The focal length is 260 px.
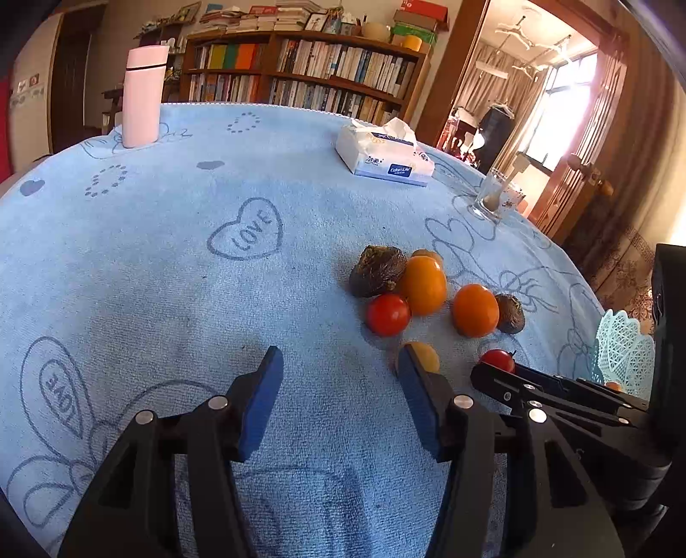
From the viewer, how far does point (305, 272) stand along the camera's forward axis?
18.4cm

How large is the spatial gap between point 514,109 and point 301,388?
5.35m

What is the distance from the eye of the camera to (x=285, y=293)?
0.17 metres

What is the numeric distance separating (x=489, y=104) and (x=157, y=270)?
517.3 centimetres

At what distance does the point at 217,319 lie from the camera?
13.9 centimetres

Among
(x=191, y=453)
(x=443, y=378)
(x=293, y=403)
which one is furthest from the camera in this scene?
(x=293, y=403)

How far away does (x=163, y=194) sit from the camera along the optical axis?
0.640 ft

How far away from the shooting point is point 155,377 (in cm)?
10.4

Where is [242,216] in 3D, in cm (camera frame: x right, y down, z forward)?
(-8.2, -5.5, 20.5)

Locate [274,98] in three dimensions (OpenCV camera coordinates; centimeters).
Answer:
(-37.5, -105.1, 120.0)

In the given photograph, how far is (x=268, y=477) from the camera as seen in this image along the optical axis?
9.1cm

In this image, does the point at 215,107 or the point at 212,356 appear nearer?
the point at 212,356

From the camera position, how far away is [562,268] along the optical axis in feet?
1.04

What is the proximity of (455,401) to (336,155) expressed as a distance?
1.170 feet

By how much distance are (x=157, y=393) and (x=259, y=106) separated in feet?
1.53

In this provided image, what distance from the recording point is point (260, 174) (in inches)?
10.13

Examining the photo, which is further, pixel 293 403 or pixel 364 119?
pixel 364 119

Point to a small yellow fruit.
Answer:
[422,356]
